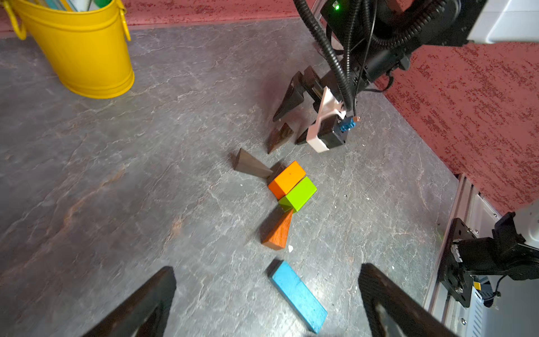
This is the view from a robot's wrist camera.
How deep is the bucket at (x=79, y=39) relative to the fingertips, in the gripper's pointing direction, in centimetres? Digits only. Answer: 19.0
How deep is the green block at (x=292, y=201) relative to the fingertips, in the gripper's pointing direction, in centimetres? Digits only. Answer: 18.2
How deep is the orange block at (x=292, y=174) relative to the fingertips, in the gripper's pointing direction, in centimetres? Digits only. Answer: 21.9
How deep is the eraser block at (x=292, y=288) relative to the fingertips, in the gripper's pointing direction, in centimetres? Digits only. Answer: 9.9
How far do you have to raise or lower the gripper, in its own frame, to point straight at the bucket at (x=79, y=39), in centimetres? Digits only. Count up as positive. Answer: 11.3
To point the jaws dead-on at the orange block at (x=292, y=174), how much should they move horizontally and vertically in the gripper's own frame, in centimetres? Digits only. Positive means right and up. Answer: (4.3, -6.8)
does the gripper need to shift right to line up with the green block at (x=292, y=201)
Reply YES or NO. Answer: YES
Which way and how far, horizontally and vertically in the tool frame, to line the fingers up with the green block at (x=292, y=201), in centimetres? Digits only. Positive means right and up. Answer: (4.0, -9.3)
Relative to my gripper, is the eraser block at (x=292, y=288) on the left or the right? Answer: right
